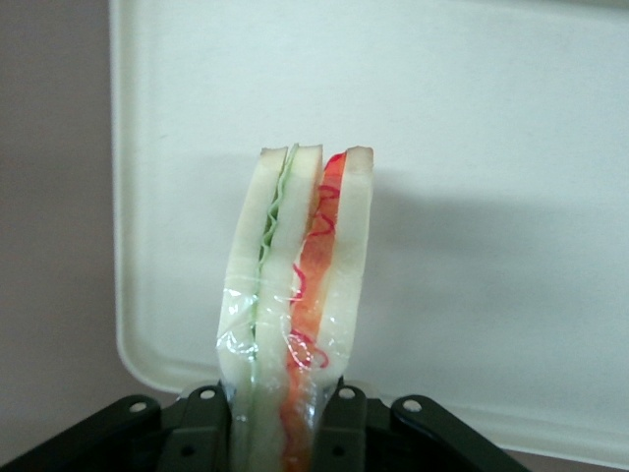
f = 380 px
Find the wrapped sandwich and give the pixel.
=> <295, 295>
